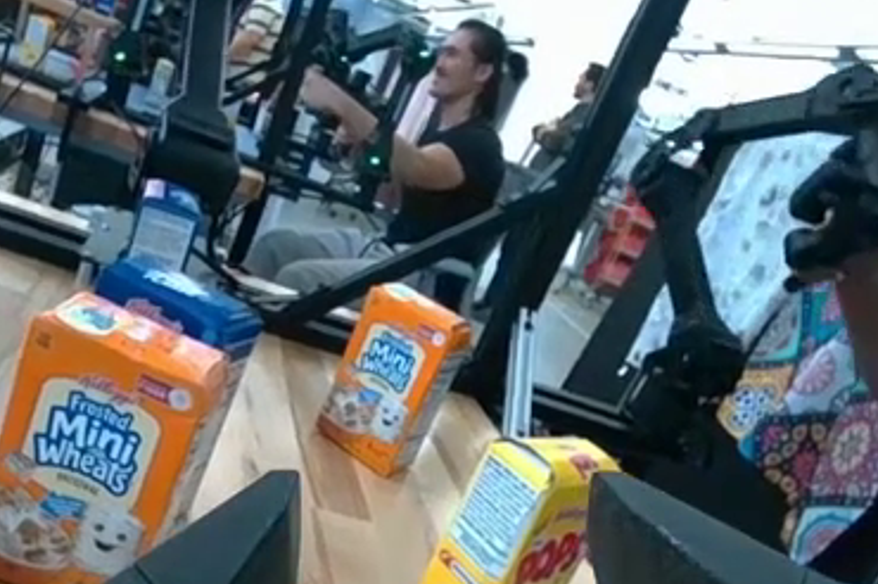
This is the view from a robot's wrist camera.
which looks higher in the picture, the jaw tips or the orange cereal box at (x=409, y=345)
the orange cereal box at (x=409, y=345)

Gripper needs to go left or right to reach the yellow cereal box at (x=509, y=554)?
right

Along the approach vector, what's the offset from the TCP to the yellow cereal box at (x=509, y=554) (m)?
0.212 metres

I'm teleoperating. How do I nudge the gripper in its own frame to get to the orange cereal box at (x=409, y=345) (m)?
0.006 metres right, 0.114 metres down, 0.434 metres forward

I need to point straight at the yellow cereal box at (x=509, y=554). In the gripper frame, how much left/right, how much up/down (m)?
0.047 metres right, 0.145 metres down

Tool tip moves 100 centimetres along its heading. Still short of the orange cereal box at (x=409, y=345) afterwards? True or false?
false

